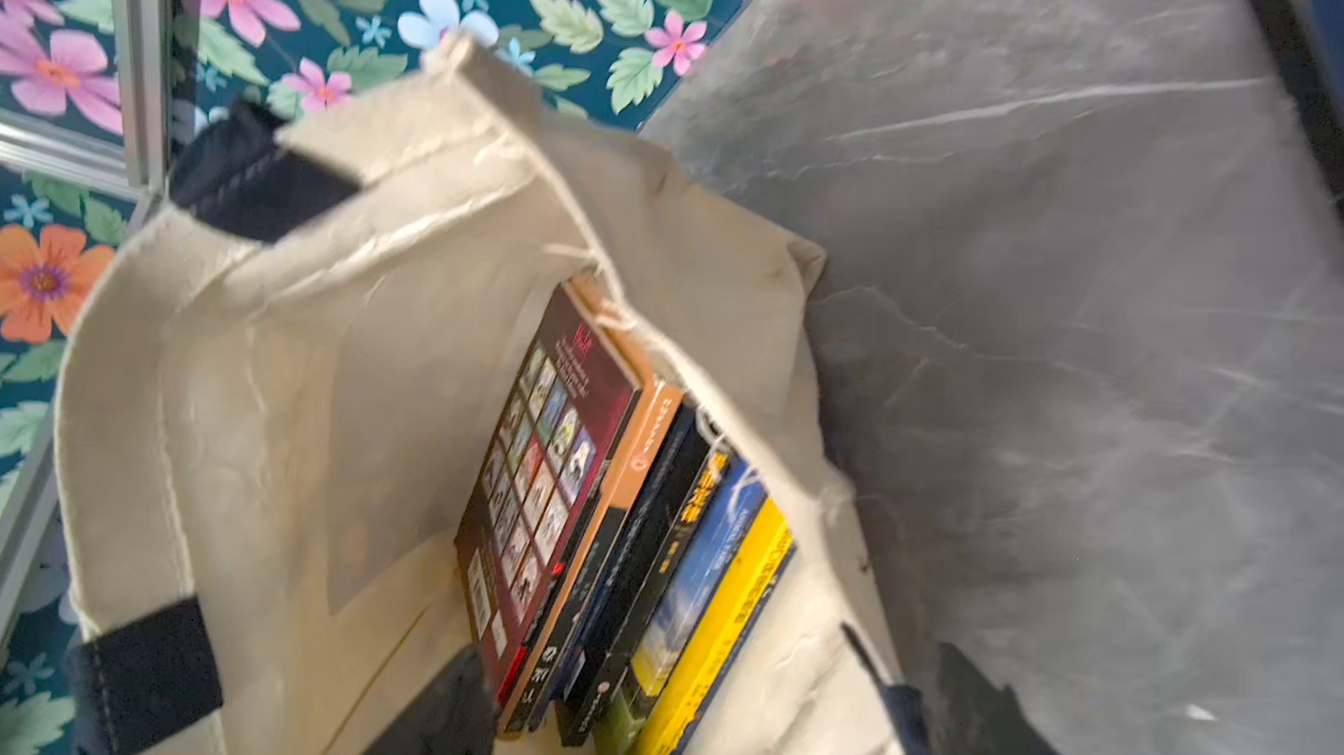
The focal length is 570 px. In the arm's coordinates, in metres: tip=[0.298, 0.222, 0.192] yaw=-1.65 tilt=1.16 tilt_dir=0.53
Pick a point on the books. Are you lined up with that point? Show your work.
Books: at (626, 553)
Going straight down, the gripper lands at: (1115, 644)
Offset right in the image ≈ -0.174 m
Offset up in the image ≈ 0.032 m
Image right, in the arm's axes = (cos(yaw), sin(yaw)) = (cos(-1.65), sin(-1.65)) = (-0.079, -0.997)
Image up, in the arm's axes = (-sin(yaw), cos(yaw)) = (0.997, -0.079)
Move = offset right × image right + offset up × image up = -0.174 × (-0.079, -0.997) + 0.032 × (0.997, -0.079) = (0.046, 0.171) m
New position = tip + move = (0.298, 0.222) + (0.046, 0.171) = (0.344, 0.393) m
Length of the move = √(0.046² + 0.171²) = 0.177 m
Lined up (within 0.02 m)? 0.177 ≥ 0.02, so no
